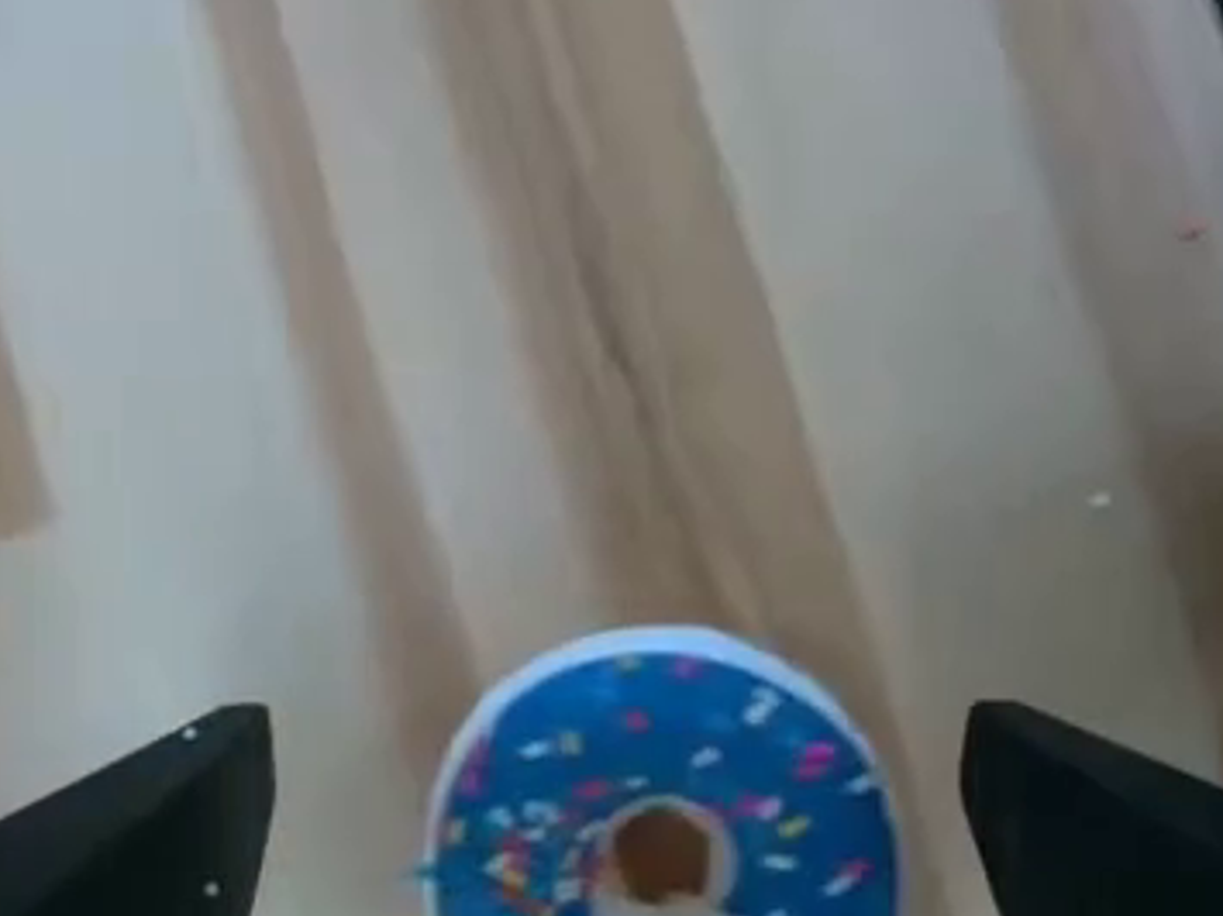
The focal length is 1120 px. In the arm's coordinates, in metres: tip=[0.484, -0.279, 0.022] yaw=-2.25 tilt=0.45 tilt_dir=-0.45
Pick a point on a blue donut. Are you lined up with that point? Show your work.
Blue donut: at (659, 714)
Where the gripper would land: (628, 760)
Offset right in the image ≈ 0.003 m
Offset up in the image ≈ 0.004 m
Image right, in the arm's axes = (cos(yaw), sin(yaw)) = (cos(-2.25), sin(-2.25)) = (-0.628, -0.778)
Image up, in the arm's axes = (-sin(yaw), cos(yaw)) = (0.778, -0.628)
Move = offset right × image right + offset up × image up = 0.003 × (-0.628, -0.778) + 0.004 × (0.778, -0.628) = (0.001, -0.005) m
New position = tip + move = (0.484, -0.279) + (0.001, -0.005) = (0.485, -0.284) m
Length of the move = √(0.001² + (-0.005)²) = 0.005 m
Lined up (within 0.02 m)? 0.005 < 0.02, so yes
